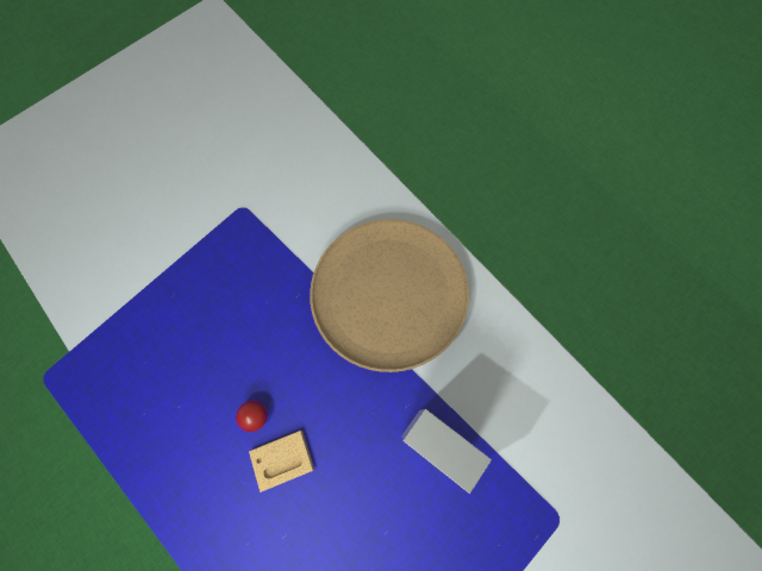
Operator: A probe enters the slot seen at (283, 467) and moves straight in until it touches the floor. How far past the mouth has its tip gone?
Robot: 0.008 meters
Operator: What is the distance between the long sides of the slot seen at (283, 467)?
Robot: 0.015 meters
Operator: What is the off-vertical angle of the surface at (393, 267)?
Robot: 90 deg
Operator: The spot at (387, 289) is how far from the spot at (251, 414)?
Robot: 0.265 meters
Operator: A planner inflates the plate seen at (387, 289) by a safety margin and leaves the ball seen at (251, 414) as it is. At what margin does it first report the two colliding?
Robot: 0.123 meters
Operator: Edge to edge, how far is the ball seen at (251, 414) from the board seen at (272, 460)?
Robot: 0.022 meters
